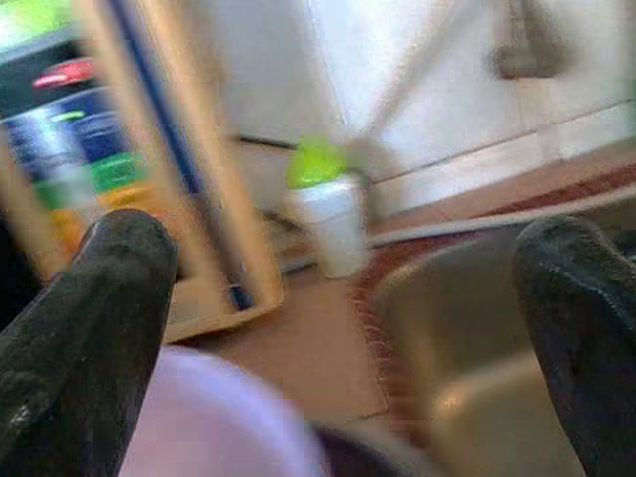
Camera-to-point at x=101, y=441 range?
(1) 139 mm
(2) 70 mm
(2)
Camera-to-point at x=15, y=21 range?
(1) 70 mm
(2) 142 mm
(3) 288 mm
(3)
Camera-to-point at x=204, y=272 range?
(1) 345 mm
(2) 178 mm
(1)
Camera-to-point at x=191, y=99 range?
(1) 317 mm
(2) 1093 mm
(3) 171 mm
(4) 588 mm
(1)
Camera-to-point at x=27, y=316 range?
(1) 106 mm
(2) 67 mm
(2)
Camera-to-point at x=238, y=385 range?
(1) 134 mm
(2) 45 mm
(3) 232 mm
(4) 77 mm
(3)
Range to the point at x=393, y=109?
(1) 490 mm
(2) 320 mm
(1)
